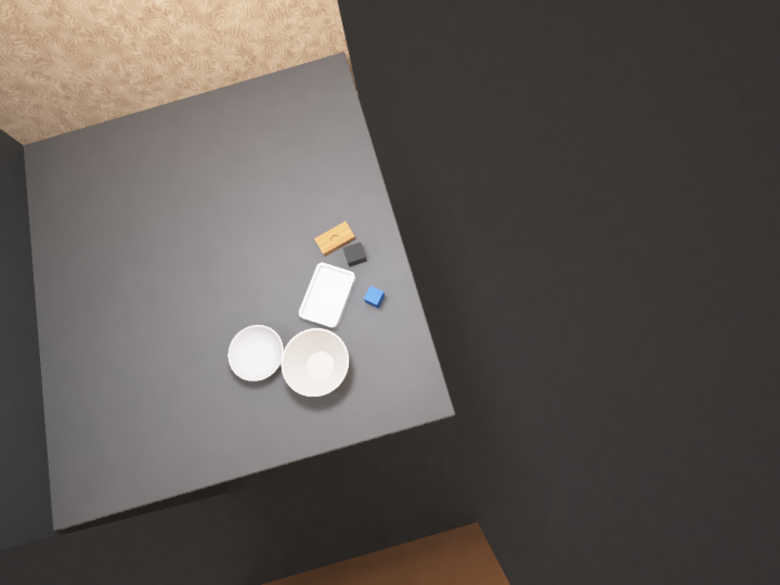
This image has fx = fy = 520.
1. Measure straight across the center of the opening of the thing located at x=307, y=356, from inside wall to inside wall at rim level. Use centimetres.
12.9
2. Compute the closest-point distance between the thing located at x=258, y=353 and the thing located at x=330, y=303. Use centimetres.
6.0
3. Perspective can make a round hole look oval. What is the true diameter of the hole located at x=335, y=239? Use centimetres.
2.1
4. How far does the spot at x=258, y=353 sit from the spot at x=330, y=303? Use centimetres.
18.5
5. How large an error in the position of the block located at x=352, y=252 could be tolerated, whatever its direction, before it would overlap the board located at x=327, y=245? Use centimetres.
1.3
